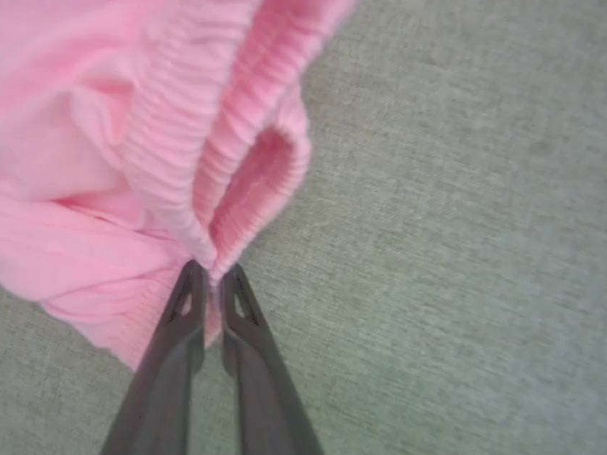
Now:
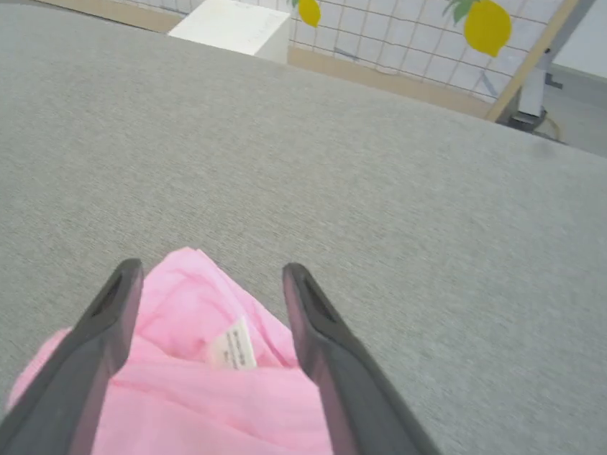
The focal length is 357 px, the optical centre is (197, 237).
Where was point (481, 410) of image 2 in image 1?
[500, 29]
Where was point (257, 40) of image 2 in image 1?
out of view
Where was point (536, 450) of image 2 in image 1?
[595, 76]
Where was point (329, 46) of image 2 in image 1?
out of view
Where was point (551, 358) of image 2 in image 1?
out of view
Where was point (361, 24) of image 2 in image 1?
out of view
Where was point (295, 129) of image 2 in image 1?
out of view
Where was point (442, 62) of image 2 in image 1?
out of view
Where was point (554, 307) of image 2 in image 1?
out of view
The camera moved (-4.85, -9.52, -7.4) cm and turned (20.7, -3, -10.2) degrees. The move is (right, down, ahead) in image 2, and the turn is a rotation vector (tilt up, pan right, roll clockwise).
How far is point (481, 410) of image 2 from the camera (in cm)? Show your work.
In image 1: (500, 29)
Lens distortion: too large to triangulate
Estimated depth ≈ 17.9 cm
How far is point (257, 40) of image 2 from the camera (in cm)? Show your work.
In image 1: out of view, so can't triangulate
Estimated depth ≈ 68.1 cm
